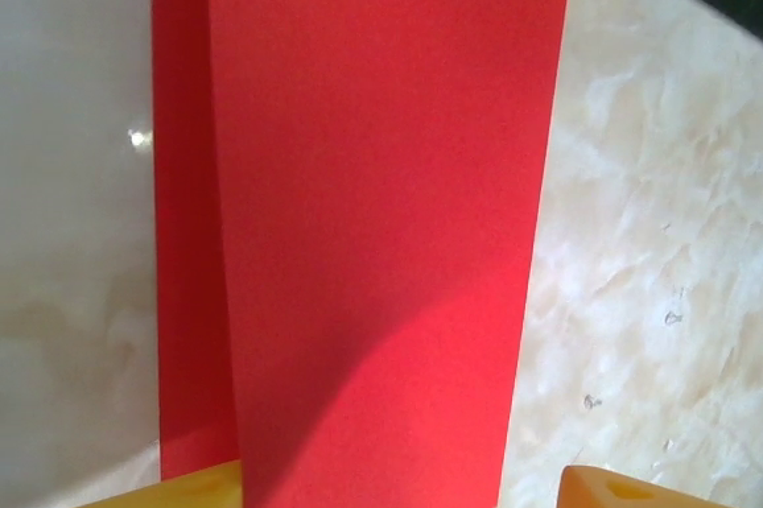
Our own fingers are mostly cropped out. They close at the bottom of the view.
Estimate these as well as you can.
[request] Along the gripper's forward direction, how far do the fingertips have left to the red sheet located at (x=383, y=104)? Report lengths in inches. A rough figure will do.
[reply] Close to 2 in.
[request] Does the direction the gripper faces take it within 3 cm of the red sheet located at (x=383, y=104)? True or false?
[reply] False
